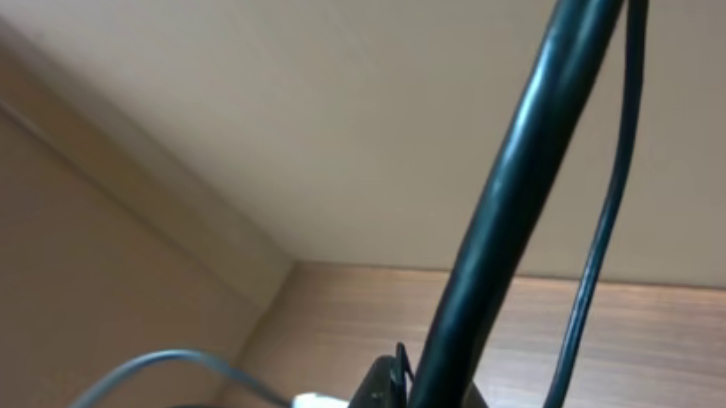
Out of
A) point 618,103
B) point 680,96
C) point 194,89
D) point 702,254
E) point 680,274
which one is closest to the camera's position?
point 680,96

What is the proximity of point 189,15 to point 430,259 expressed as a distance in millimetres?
461

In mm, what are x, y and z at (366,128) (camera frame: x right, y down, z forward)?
(6, -84, 640)

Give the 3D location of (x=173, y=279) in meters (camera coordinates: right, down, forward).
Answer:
(-0.299, 0.119, 0.963)

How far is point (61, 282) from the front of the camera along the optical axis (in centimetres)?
86.0

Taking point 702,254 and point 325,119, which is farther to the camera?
point 325,119

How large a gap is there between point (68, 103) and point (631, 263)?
791mm

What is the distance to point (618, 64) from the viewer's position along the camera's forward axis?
419 millimetres

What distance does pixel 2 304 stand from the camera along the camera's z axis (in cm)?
81.4

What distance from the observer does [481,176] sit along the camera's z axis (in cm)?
61.9

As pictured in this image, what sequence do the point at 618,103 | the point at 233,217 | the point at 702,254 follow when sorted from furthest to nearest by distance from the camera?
the point at 233,217, the point at 702,254, the point at 618,103

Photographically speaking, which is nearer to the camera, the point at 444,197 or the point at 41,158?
the point at 444,197

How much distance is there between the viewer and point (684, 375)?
0.555m

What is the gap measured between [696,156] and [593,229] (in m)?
0.166

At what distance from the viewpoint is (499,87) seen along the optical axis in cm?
49.7

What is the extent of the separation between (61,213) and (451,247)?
21.84 inches

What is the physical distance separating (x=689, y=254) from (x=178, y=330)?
0.761 m

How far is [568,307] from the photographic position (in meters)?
0.687

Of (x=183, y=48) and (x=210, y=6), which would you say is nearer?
(x=210, y=6)

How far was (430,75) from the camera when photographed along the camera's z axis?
20.63 inches

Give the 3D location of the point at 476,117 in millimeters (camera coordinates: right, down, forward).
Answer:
(110, -83, 543)

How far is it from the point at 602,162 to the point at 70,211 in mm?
733

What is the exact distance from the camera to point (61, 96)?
85.8 centimetres
